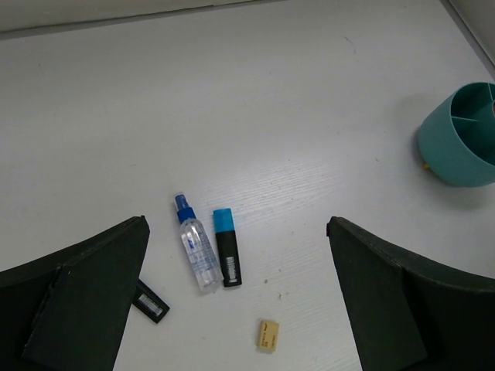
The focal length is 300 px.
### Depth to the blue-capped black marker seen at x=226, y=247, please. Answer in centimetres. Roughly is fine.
About 41 centimetres

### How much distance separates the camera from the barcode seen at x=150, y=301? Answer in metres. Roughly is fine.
About 0.37 metres

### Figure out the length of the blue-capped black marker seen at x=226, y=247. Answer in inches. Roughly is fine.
About 4 inches

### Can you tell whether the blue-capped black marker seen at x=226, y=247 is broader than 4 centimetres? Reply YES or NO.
NO

